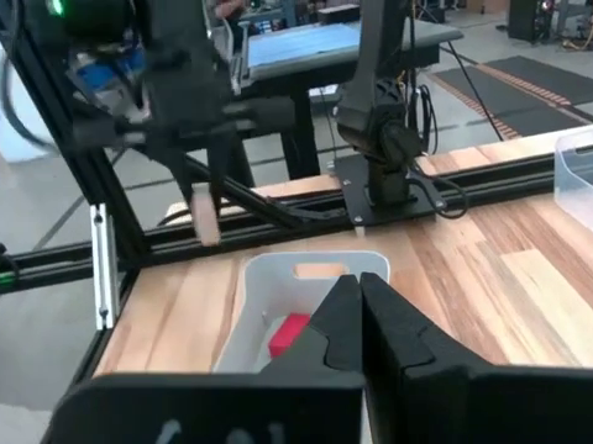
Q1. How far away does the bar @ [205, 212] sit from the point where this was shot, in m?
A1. 0.374 m.

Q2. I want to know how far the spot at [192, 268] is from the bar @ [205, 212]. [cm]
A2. 19.5 cm.

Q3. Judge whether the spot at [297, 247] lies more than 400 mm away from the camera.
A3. Yep.

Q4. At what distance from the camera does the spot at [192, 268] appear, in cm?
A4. 54.7 cm.

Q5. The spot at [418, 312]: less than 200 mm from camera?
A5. Yep.

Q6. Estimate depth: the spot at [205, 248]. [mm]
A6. 555 mm.

